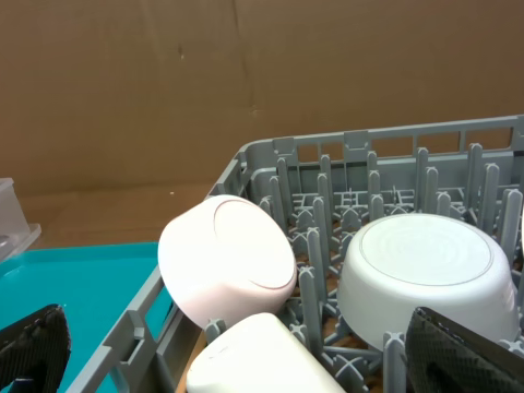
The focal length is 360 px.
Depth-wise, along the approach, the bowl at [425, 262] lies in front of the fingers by 12 cm.
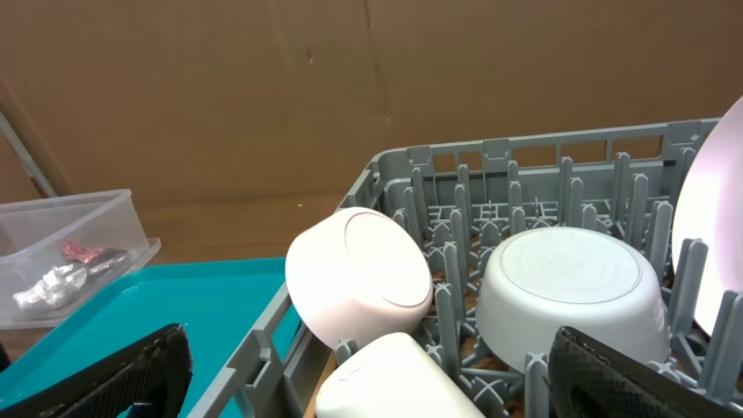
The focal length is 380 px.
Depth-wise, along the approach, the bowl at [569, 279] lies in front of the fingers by 12 cm.
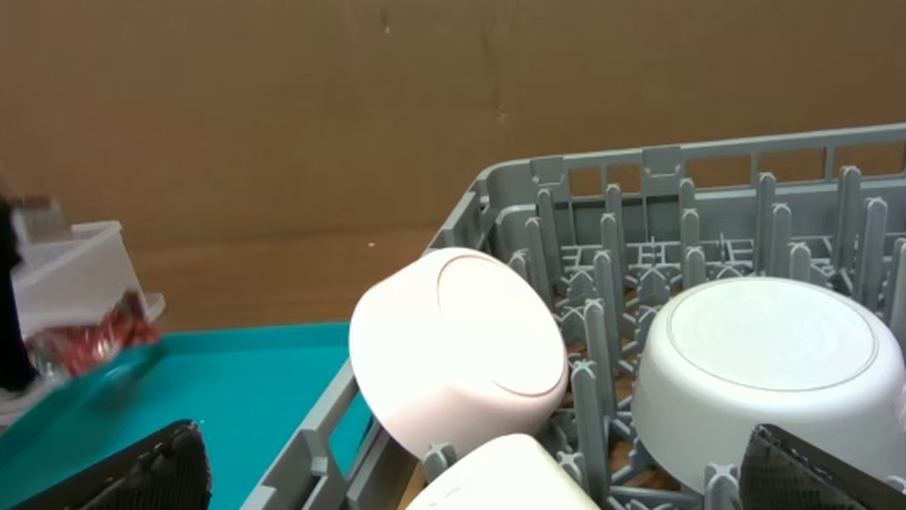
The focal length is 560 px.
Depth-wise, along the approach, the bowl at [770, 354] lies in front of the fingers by 12 cm.
